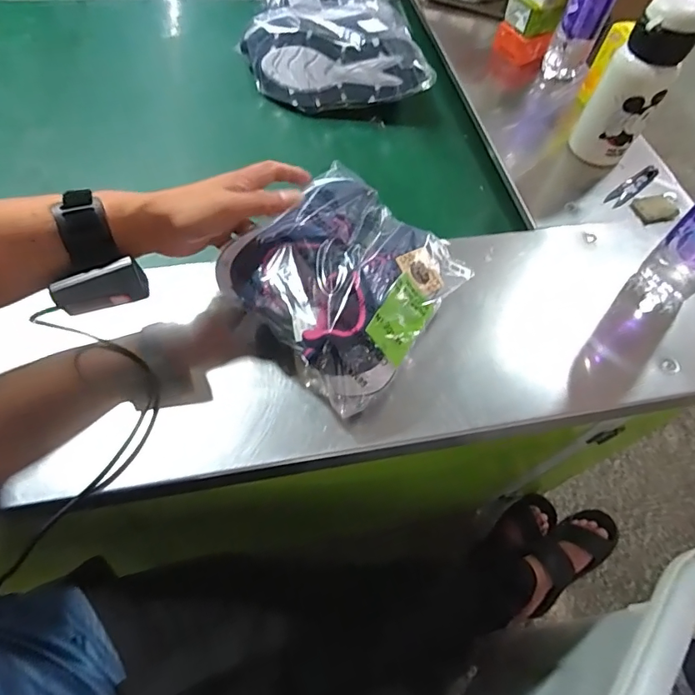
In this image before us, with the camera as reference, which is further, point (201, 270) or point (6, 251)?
point (201, 270)

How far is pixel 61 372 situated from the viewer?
465 millimetres

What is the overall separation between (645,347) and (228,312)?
0.458 m

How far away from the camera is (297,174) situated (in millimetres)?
478

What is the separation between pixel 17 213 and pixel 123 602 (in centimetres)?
34.9

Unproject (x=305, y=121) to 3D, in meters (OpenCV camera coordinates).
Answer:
(-0.065, -0.347, 0.720)

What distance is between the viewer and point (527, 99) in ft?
2.688

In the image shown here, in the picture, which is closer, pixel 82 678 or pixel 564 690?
pixel 82 678

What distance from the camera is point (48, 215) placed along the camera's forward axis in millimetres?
365

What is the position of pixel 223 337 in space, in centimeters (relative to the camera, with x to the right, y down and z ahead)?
(-13.3, -1.0, 50.5)

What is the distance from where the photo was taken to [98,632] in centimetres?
39.6

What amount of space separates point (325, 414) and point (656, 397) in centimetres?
33.8

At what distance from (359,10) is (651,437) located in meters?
1.194

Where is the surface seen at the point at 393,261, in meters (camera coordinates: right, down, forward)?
(0.043, -0.081, 0.440)

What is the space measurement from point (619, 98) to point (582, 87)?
17.7 cm

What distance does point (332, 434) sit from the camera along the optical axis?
0.435m

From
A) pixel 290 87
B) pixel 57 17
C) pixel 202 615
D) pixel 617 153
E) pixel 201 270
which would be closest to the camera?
pixel 202 615

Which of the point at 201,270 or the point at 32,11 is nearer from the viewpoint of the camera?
the point at 201,270

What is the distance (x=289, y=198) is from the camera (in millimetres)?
419

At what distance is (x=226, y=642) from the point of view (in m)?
0.434

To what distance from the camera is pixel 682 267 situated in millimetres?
499

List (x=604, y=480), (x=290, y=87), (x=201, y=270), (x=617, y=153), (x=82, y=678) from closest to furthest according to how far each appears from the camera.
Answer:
(x=82, y=678) → (x=201, y=270) → (x=617, y=153) → (x=290, y=87) → (x=604, y=480)

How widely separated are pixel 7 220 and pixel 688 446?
147.8 cm
